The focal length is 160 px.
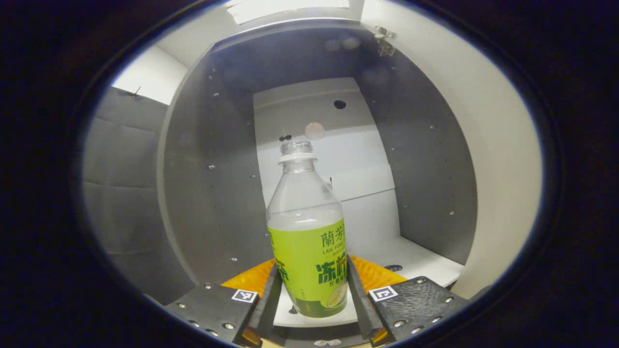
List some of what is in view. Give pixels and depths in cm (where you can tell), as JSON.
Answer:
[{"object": "white back panel", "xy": [329, 159], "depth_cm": 41.2}, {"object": "open cabinet", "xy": [213, 183], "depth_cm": 20.5}, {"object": "clear uncapped bottle", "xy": [309, 252]}]

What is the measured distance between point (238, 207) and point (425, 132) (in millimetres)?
382

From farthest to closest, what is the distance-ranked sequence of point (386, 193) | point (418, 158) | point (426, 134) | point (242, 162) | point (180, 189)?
point (386, 193), point (242, 162), point (418, 158), point (426, 134), point (180, 189)

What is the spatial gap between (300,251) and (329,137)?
1.261 feet

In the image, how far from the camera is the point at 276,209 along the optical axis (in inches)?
3.80

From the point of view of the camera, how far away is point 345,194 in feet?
1.302

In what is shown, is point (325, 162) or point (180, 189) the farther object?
point (325, 162)

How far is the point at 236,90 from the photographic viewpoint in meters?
0.322

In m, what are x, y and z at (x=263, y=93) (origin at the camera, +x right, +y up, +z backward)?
(-0.161, 0.334, -0.458)

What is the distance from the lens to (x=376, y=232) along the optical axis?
0.378m

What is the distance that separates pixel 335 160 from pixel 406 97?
258 mm

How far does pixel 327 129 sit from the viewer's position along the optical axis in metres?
0.426

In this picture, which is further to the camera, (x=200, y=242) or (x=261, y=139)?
(x=261, y=139)

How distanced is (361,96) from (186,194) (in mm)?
550

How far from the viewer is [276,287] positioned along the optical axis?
87mm

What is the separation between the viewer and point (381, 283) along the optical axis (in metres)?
0.071

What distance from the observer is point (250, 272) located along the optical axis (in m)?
0.097

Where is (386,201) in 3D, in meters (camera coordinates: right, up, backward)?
(0.217, -0.080, -0.388)
